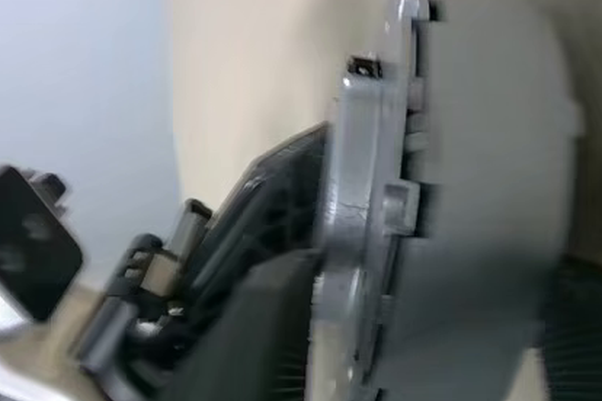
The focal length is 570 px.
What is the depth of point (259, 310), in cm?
7.6
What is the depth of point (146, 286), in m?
0.168
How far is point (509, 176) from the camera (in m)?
0.085
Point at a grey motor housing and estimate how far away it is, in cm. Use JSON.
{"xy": [448, 191], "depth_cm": 8.5}
